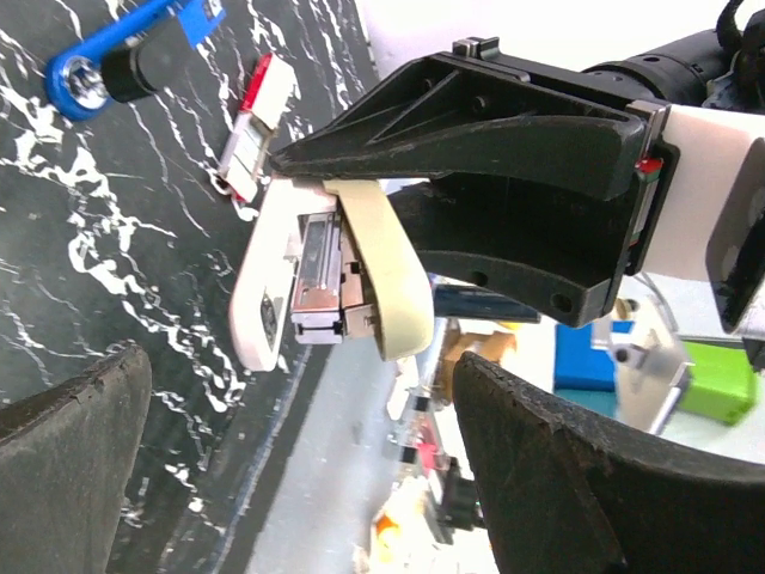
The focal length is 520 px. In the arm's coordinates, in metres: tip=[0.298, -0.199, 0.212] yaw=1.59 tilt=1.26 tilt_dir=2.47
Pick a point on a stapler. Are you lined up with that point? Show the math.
Stapler: at (332, 275)
Where the gripper would land, going straight down: (264, 350)
Error right in the image: about 0.018 m
Error up in the image: about 0.022 m
Image right, in the arm's axes = (cos(yaw), sin(yaw)) = (cos(1.59), sin(1.59)) = (-0.019, 1.000)
Image up, in the arm's axes = (-sin(yaw), cos(yaw)) = (-1.000, -0.019)
Move = error right * image right + error up * image up = 0.018 * (-0.019, 1.000) + 0.022 * (-1.000, -0.019) = (-0.022, 0.018) m
Target = tip + move = (0.298, -0.199) + (-0.022, 0.018) = (0.276, -0.181) m
Distance to move = sqrt((-0.022)^2 + 0.018^2) = 0.028 m
Lined up (within 0.02 m)? 0.028 >= 0.02, so no
